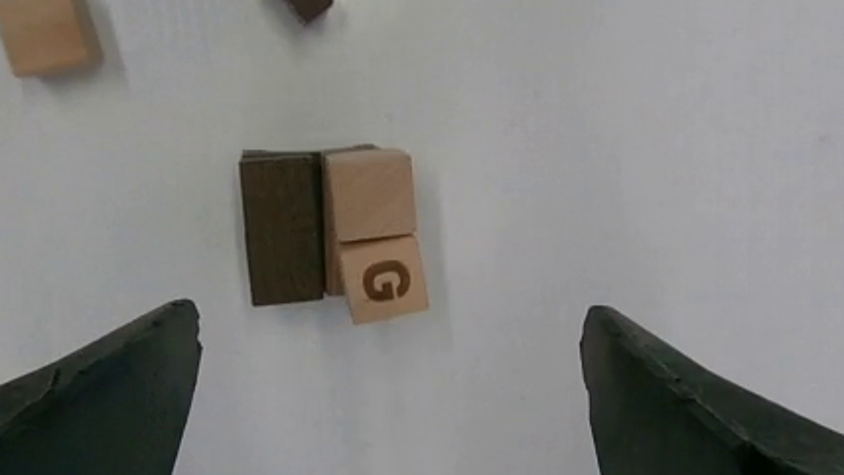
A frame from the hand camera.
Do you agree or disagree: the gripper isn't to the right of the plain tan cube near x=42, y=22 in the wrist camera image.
Disagree.
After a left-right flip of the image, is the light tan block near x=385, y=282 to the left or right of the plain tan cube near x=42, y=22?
Left.
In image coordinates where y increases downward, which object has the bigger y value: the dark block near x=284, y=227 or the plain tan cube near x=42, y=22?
The dark block.
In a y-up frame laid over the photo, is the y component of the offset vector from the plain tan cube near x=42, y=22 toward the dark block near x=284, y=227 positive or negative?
Negative.
